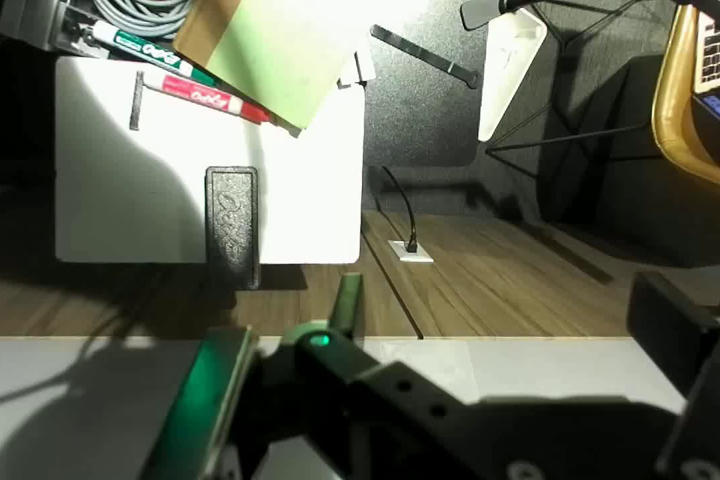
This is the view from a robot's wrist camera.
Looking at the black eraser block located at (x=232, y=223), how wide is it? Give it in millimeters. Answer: 52
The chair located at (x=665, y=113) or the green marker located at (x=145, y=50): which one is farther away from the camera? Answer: chair
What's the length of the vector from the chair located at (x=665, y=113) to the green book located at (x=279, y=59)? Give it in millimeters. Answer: 708
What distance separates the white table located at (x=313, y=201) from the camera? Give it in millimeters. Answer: 524
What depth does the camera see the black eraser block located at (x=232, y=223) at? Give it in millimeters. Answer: 493
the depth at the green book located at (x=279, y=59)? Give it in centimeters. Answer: 47
